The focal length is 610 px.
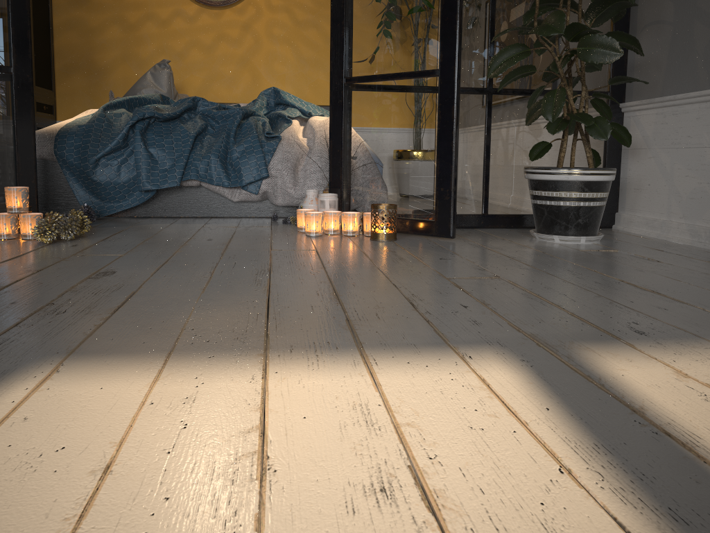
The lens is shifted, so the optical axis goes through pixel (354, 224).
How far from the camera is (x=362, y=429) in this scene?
73cm

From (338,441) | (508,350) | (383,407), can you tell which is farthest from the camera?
(508,350)

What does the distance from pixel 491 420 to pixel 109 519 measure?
44 cm

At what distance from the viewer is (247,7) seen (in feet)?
17.0

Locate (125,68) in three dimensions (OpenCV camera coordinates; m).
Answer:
(-1.91, -1.30, 5.12)

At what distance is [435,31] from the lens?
7.90 feet

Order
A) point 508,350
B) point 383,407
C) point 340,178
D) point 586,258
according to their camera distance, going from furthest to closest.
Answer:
point 340,178
point 586,258
point 508,350
point 383,407

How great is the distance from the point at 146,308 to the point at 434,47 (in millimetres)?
1609

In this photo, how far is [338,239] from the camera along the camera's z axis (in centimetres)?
243

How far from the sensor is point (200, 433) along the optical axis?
0.71 m

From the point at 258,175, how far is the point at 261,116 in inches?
19.1

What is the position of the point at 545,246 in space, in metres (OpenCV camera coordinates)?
(0.72, 0.08, 2.32)

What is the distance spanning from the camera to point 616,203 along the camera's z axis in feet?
9.72

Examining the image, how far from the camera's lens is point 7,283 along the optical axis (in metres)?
1.51

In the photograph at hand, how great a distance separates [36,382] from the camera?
0.86m

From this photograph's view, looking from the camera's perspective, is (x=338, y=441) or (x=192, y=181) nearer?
(x=338, y=441)

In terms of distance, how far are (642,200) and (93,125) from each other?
2.65 m

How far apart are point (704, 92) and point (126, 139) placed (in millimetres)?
2563

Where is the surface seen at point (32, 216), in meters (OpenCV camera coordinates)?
(-1.19, -0.03, 2.26)

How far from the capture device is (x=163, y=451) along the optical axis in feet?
2.19

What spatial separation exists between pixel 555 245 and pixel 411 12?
1085 millimetres

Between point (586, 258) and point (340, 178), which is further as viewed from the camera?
point (340, 178)

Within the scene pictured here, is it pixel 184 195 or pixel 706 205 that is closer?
pixel 706 205
